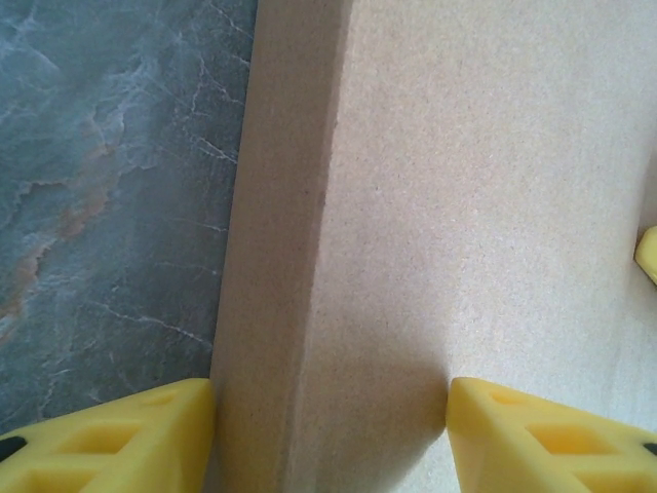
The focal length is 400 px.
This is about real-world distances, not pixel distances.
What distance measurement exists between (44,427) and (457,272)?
8.4cm

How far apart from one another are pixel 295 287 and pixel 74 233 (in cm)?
5.2

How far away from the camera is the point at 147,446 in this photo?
64mm

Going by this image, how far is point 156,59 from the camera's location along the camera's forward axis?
0.296ft

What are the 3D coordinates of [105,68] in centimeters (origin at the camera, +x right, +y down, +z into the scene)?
(-4.6, -3.8, 8.4)

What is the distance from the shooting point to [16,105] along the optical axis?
7.6cm

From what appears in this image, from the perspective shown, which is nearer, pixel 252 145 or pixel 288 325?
pixel 288 325

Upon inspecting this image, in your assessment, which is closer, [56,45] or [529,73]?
[56,45]

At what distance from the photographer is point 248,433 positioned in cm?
7.6

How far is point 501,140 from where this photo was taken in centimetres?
9.5

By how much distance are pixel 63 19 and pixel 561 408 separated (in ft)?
0.398

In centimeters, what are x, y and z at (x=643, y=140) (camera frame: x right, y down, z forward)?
(12.3, -4.1, 15.4)

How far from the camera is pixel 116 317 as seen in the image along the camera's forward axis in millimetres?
92

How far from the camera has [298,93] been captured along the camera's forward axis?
7.4 centimetres

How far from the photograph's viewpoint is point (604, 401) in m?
0.149

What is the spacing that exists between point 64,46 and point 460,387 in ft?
0.350
